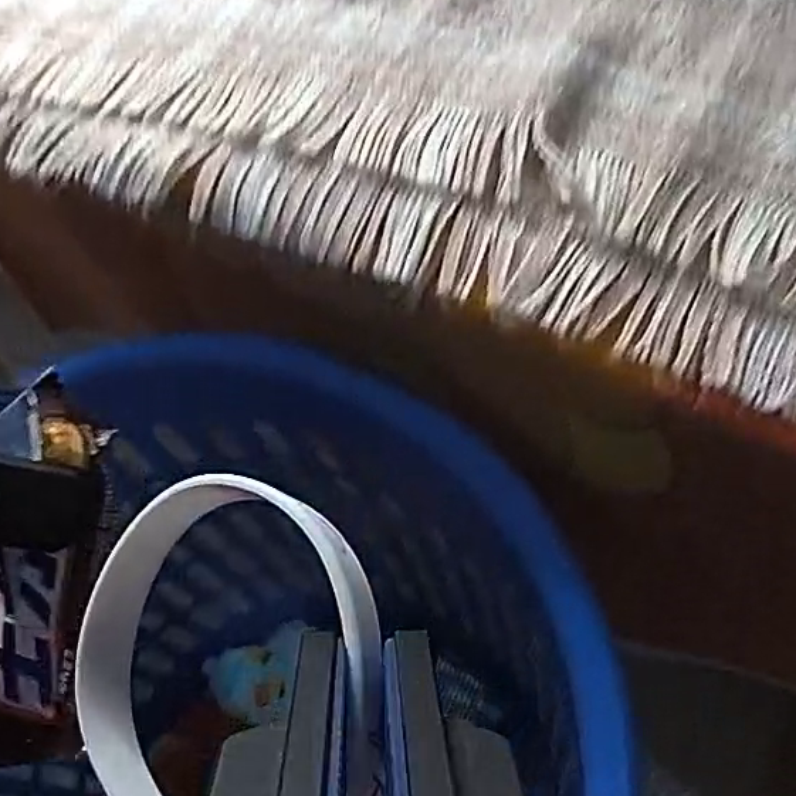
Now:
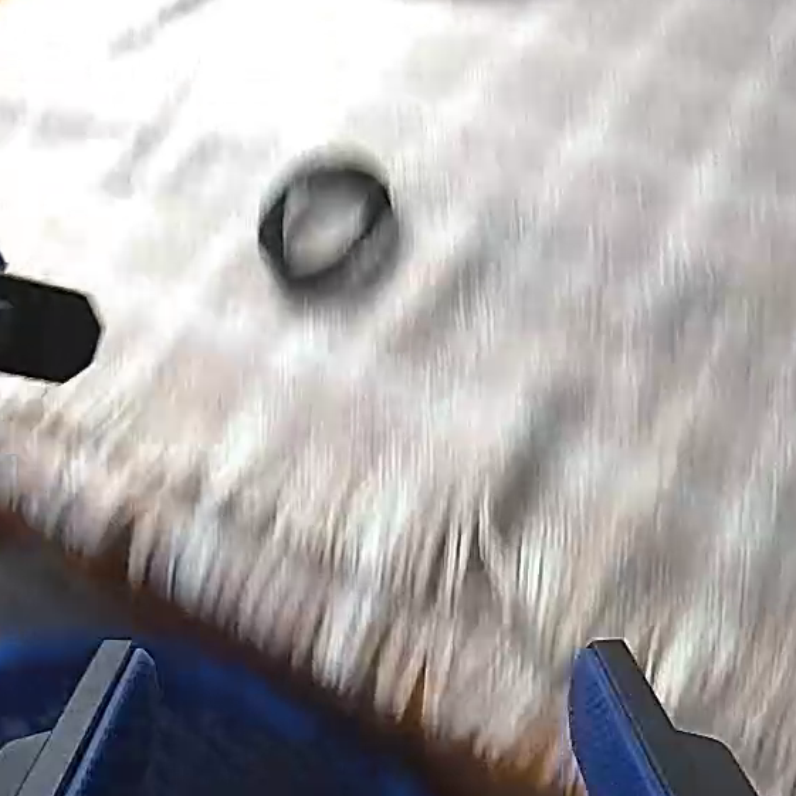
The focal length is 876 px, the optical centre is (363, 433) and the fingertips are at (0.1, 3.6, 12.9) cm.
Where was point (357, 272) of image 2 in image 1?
out of view
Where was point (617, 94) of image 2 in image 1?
out of view
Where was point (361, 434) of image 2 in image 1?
[415, 75]
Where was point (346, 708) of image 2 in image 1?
[408, 305]
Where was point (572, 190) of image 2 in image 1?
out of view
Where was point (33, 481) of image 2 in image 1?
[95, 154]
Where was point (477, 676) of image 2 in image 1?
[541, 257]
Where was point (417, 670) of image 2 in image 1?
[480, 255]
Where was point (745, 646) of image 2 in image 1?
out of view
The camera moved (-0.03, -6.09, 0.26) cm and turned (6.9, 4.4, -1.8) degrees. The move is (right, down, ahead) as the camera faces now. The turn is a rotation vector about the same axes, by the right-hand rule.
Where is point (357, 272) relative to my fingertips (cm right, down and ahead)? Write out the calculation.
In image 1: out of view, so can't triangulate
Depth ≈ 23.1 cm
Right of the camera = (x - centre x) · depth / focal length = (357 - 363) · 23.1 / 876 = -0.2 cm
Down from the camera = (y - centre y) · depth / focal length = (272 - 433) · 23.1 / 876 = -4.2 cm
From the fingertips = (right, down, depth) - fingertips = (-0.2, -4.2, 23.1) - (0.1, 3.6, 12.9) = (-0.3, -7.8, 10.2) cm
Is that point where the fingertips would close? no
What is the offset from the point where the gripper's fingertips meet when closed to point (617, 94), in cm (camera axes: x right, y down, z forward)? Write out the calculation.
In image 1: out of view, so can't triangulate
Depth ≈ 25.3 cm
Right of the camera ≈ 8.0 cm
Down from the camera ≈ -10.7 cm
From the fingertips = (right, down, depth) - fingertips = (8.0, -10.7, 25.3) - (0.1, 3.6, 12.9) = (7.9, -14.3, 12.4) cm
Is that point where the fingertips would close? no
